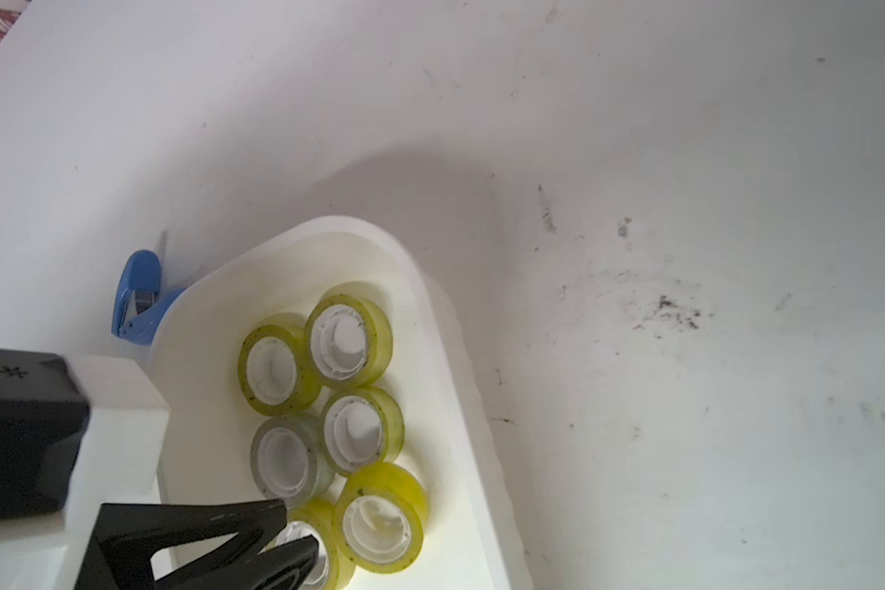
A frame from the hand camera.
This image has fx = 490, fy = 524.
Is the x-value of the yellow roll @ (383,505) larger than that of the blue clip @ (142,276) in the image?
Yes.
If the gripper drifted off the blue clip and ended up over the yellow roll, which way did it drift, right or left?
Right.
With y measured downward from the top of the image, whose center has the higher y number, the blue clip or the yellow roll?
The yellow roll.
Reading the image line by line, starting at the top like a page of text, which of the blue clip or the yellow roll comes earlier?
The blue clip.
